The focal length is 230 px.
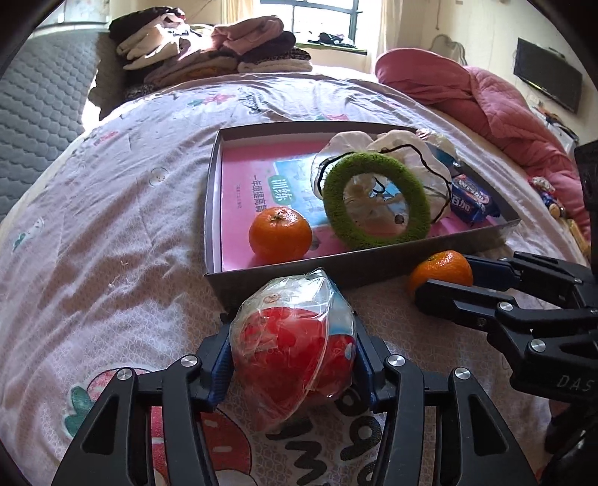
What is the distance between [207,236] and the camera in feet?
0.43

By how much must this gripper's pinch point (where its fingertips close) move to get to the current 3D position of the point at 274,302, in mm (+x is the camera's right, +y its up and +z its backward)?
(-7, 18, 49)

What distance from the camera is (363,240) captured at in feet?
0.47

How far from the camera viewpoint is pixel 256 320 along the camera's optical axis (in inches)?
3.12

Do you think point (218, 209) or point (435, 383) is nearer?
point (435, 383)

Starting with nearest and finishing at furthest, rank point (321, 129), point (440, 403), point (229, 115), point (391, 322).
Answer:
point (440, 403) → point (391, 322) → point (321, 129) → point (229, 115)

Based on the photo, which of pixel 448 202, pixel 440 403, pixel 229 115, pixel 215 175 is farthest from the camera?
pixel 229 115

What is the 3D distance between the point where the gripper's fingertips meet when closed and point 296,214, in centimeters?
6.2

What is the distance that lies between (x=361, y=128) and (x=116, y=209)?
326 mm

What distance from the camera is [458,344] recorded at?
111 millimetres

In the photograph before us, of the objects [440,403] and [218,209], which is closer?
[440,403]

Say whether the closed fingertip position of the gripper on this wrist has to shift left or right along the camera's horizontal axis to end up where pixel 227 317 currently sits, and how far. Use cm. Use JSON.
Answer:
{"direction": "left", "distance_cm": 3.8}

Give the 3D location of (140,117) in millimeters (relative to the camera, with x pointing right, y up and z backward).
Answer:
(-371, 334, -384)

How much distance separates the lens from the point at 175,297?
132 millimetres

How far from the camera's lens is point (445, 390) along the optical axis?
0.198 ft

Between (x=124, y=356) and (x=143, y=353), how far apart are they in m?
0.01

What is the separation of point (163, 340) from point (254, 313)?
0.244 ft

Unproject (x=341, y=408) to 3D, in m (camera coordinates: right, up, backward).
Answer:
(0.022, -0.074, -0.093)

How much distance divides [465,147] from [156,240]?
565mm

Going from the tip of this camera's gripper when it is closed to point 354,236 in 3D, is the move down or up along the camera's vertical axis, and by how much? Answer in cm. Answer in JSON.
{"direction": "up", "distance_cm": 4.8}

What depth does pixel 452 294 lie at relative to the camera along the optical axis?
90 mm

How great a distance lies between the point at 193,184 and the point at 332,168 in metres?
0.14

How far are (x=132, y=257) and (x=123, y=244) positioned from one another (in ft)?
0.07

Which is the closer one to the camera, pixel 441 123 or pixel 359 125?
pixel 359 125

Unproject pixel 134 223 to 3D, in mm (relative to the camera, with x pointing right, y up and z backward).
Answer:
(-144, 29, -168)

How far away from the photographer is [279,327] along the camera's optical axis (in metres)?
0.07

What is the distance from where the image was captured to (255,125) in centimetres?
25.5
